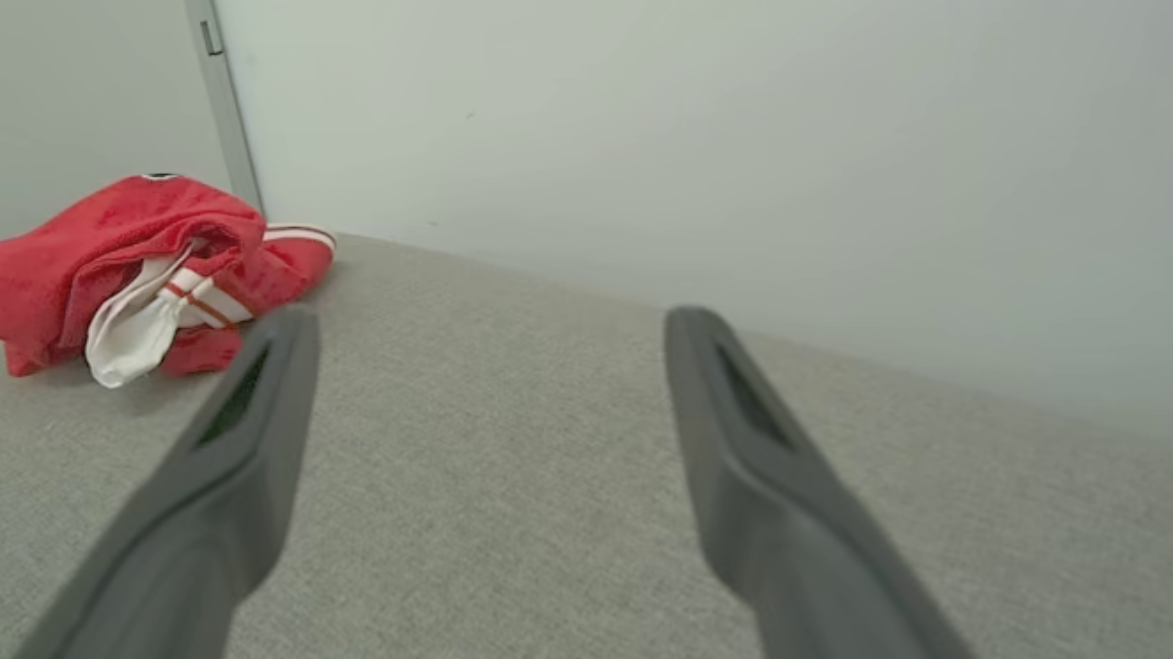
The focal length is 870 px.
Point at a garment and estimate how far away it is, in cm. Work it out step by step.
Pixel: (133, 280)
Edges: (6, 351), (269, 227)
Apparent span = sqrt((269 - 6)^2 + (351 - 227)^2) = 291 px
True span: about 14.6 cm
Depth = focal length * true span / apparent span = 870 * 14.6 / 291 = 43.6 cm
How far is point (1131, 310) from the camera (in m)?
0.460
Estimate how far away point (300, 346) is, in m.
0.101
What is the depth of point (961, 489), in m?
0.308
